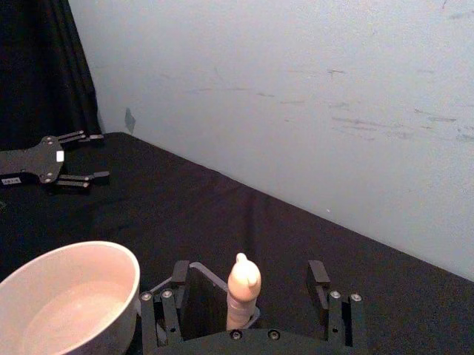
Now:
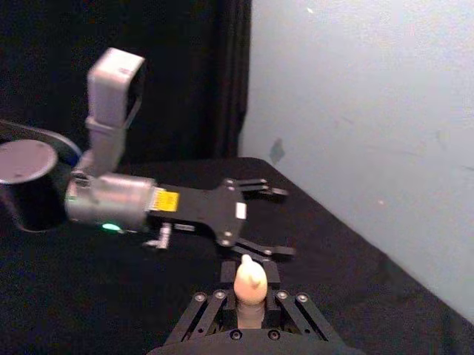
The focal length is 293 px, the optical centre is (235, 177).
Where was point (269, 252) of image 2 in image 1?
[89, 178]
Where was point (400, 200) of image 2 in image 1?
[213, 127]
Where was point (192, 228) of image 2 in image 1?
[19, 180]
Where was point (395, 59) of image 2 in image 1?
[177, 18]
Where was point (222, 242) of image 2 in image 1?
[45, 180]
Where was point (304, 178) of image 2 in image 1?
[155, 135]
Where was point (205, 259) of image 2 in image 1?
[64, 215]
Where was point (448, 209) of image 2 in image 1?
[237, 122]
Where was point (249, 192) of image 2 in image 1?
[69, 143]
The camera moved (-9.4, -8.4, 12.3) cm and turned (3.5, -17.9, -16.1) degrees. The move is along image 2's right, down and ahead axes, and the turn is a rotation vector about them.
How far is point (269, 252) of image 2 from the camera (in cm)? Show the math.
In image 1: (89, 178)
Lens distortion: small
Corrected for the turn = (89, 178) rotated by (-3.5, 17.9, 16.1) degrees = (192, 170)
Parallax in y = 170 − 252 = -82 px
Pixels from centre = 170 − 177 = -7 px
Depth = (focal length × move down − pixels from centre × move ahead) ÷ parallax = (293 × (-8.4) − (-7) × 12.3) ÷ (-82) = (-2461.2 − (-86.1)) ÷ (-82) = -2375.1 ÷ (-82) = 29.0 cm
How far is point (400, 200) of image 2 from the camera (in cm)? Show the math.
In image 1: (213, 127)
Lens distortion: small
Corrected for the turn = (213, 127) rotated by (-3.5, 17.9, 16.1) degrees = (317, 153)
Parallax in x = 317 − 400 = -83 px
Pixels from centre = 317 − 235 = 82 px
Depth = (focal length × move right − pixels from centre × move ahead) ÷ parallax = (293 × (-9.4) − 82 × 12.3) ÷ (-83) = (-2754.2 − 1008.6) ÷ (-83) = -3762.8 ÷ (-83) = 45.3 cm
